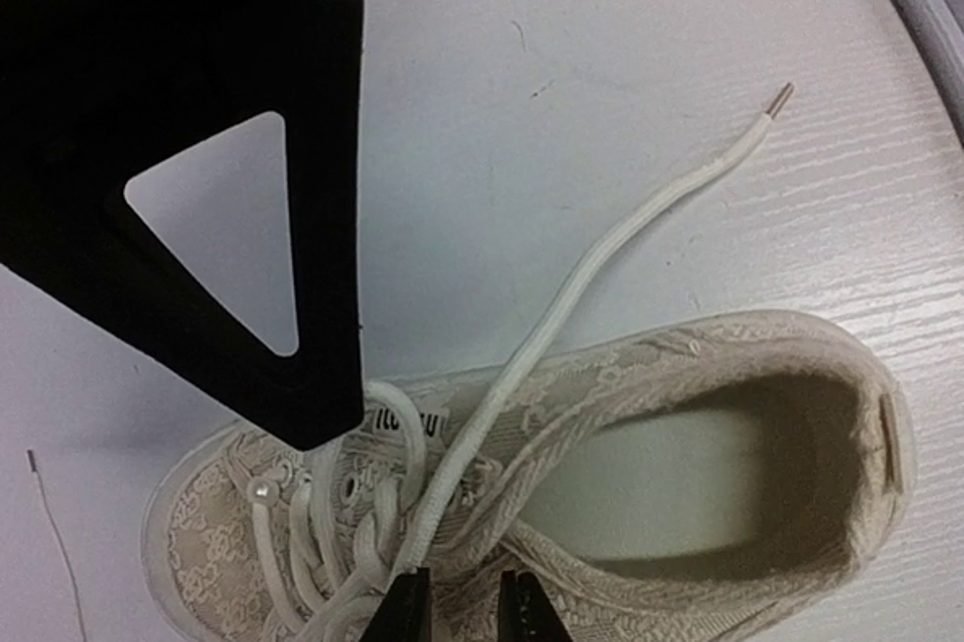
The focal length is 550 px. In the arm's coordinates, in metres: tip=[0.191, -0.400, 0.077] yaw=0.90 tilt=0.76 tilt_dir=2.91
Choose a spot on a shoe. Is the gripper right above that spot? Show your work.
Shoe: pixel (469, 475)
Going straight down, the gripper lands at: (473, 590)
Error right in the image ≈ -0.003 m
Error up in the image ≈ 0.022 m
Image right, in the arm's axes = (cos(yaw), sin(yaw)) = (cos(0.90), sin(0.90)) = (0.622, 0.783)
Image up, in the arm's axes = (-sin(yaw), cos(yaw)) = (-0.783, 0.622)
Move = error right * image right + error up * image up = -0.003 * (0.622, 0.783) + 0.022 * (-0.783, 0.622) = (-0.019, 0.011) m
New position = tip + move = (0.191, -0.400) + (-0.019, 0.011) = (0.172, -0.389) m
Length of the move = sqrt((-0.019)^2 + 0.011^2) = 0.022 m
Lined up (within 0.02 m)? 0.022 >= 0.02, so no
